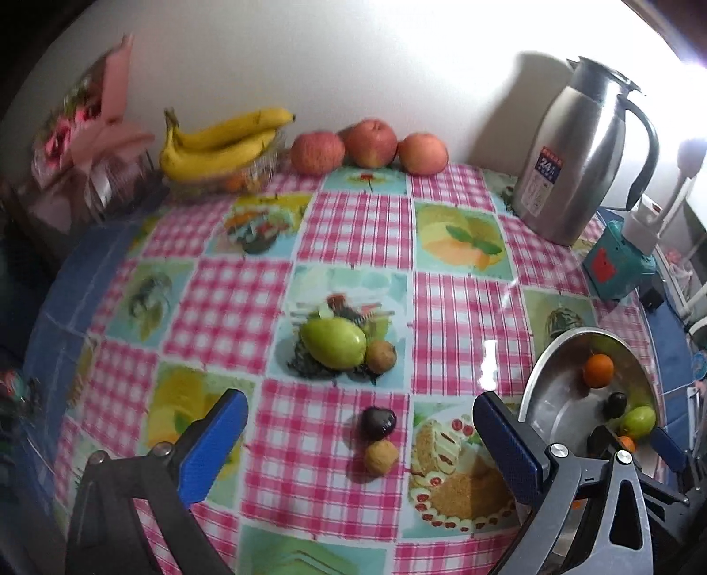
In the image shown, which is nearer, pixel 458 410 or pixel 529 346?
pixel 458 410

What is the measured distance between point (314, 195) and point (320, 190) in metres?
0.014

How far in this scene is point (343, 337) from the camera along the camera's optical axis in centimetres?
20.1

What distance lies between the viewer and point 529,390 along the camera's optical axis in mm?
175

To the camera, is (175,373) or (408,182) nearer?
(175,373)

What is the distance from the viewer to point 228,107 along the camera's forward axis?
0.326 metres

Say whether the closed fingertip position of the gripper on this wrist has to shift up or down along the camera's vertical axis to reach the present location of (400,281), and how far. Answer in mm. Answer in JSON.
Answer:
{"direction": "up", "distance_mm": 64}

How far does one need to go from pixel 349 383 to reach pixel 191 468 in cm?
16.2

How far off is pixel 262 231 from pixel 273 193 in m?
0.084

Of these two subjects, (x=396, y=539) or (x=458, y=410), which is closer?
(x=396, y=539)

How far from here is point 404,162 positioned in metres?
0.350

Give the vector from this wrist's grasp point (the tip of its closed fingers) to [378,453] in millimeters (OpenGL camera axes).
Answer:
(14, -63, -39)

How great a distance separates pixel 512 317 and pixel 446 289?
2.98 inches

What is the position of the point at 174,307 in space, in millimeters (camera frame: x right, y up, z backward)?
(-205, 5, -253)

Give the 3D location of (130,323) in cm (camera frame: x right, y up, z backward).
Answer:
(-27.5, -1.4, -24.2)

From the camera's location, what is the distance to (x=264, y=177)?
33.5 centimetres

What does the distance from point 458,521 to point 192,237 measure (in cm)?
42.2

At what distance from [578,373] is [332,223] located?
0.323 metres

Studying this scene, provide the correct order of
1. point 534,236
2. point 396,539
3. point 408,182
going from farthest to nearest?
point 408,182, point 534,236, point 396,539

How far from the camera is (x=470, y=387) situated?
0.695ft

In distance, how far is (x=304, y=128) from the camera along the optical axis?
1.208 ft

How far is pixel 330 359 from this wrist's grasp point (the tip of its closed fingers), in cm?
7.4

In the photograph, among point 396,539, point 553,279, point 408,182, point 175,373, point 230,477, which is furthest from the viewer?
point 408,182

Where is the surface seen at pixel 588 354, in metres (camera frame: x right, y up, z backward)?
(0.242, -0.045, -0.207)

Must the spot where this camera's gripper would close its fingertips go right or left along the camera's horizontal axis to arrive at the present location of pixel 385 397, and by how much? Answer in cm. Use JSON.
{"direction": "right", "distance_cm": 2.2}

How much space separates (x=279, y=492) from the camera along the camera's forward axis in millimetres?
170

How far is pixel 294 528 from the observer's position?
0.507 ft
